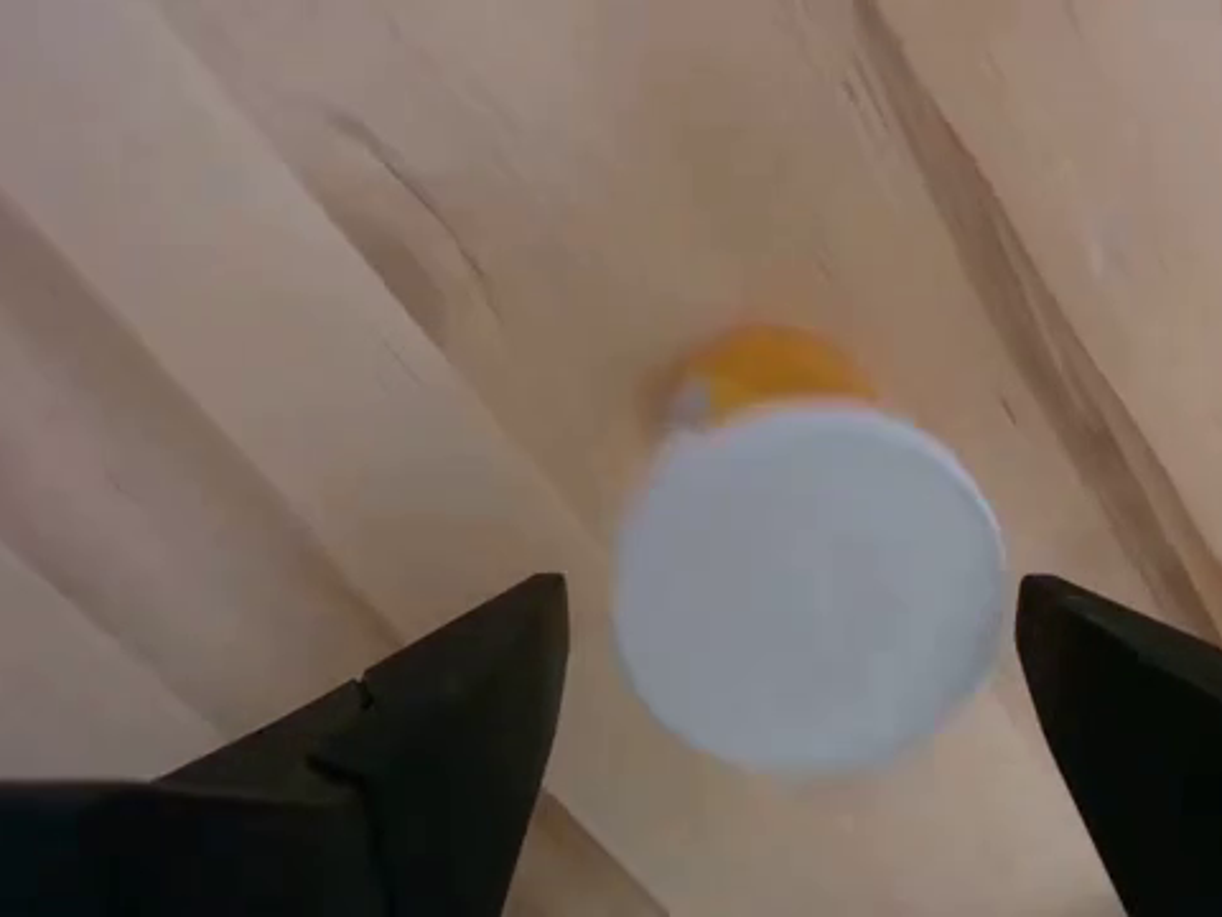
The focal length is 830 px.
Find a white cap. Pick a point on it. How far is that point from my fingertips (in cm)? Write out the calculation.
Where the fingertips would meet: at (805, 605), depth: about 10.9 cm
White cap: at (818, 610), depth: about 9.1 cm
Forward = object depth - fingertip depth = 9.1 - 10.9 = -1.8 cm
Right of the fingertips: about 0.0 cm
Down from the fingertips: about -0.3 cm
Straight-line distance = sqrt(forward^2 + right^2 + down^2) = sqrt((-1.8)^2 + 0.0^2 + (-0.3)^2) = 1.8 cm
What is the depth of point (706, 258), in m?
0.14
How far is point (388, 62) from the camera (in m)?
0.13
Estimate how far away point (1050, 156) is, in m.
0.14
